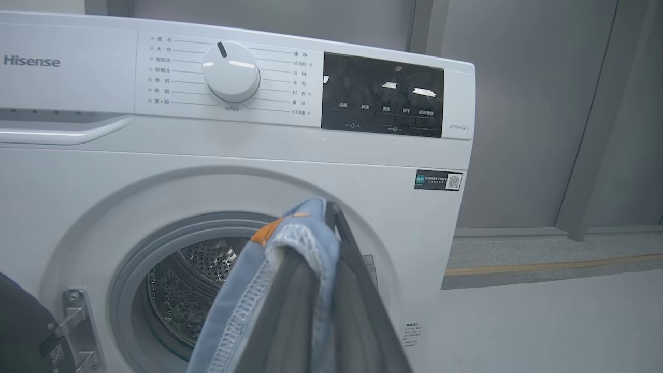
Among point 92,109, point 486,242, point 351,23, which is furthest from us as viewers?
point 486,242

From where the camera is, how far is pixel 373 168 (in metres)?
0.293

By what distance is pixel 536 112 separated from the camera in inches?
49.71

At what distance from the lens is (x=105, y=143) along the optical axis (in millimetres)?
233

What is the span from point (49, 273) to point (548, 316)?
4.854ft

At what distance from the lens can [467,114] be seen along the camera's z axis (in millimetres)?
301

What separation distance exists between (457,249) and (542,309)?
399mm

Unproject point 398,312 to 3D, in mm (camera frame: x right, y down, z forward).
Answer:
(101, 193, 365)

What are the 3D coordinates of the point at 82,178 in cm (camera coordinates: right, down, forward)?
(-23.5, -0.1, 23.4)

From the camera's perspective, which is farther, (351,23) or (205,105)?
(351,23)

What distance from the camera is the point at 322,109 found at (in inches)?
10.72

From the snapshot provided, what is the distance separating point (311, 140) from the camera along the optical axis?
10.78 inches

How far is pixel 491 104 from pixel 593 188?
802mm

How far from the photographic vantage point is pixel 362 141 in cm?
28.7

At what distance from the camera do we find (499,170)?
132.3 cm

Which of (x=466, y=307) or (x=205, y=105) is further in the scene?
(x=466, y=307)

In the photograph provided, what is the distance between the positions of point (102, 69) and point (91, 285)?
9.33 inches

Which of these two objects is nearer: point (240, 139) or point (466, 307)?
point (240, 139)

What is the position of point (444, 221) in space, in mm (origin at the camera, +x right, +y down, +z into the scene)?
(151, 55, 329)

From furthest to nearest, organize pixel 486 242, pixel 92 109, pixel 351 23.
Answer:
pixel 486 242
pixel 351 23
pixel 92 109

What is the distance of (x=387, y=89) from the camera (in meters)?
0.285

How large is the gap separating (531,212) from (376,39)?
1.314 m

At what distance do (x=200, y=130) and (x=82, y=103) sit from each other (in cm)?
10.4
